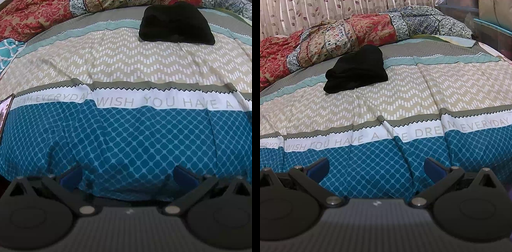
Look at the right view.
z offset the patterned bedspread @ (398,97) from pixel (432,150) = 0.121m
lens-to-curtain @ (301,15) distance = 0.871m
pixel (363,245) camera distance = 0.033m
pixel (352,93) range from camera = 0.412m
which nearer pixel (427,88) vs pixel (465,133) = Pixel (465,133)
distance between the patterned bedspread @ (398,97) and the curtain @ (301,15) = 1.359m
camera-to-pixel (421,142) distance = 0.245m
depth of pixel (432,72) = 0.420m
